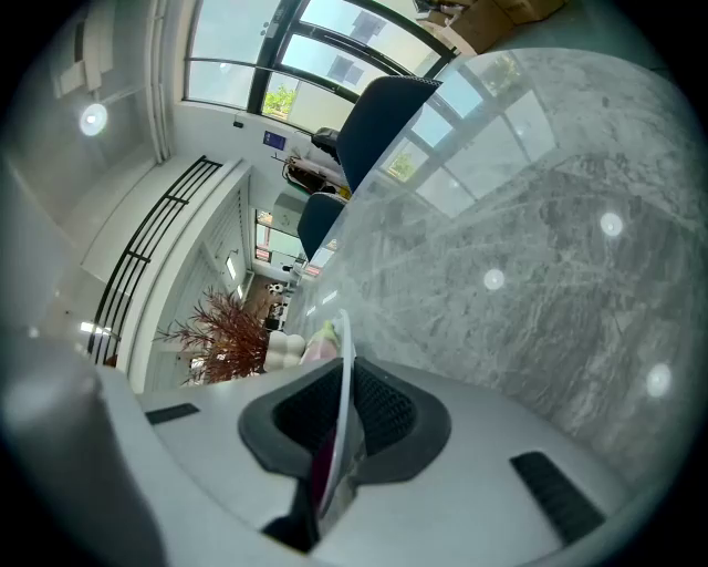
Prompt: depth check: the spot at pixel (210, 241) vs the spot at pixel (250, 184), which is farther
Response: Probably the spot at pixel (250, 184).

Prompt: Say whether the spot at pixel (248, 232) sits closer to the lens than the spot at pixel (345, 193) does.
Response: no

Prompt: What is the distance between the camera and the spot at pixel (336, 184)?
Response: 287 centimetres or so.

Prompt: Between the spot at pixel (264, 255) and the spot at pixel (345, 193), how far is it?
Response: Roughly 341 centimetres.

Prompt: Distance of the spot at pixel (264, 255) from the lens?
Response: 501 centimetres, roughly.

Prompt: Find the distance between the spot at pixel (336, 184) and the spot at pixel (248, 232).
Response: 335 centimetres

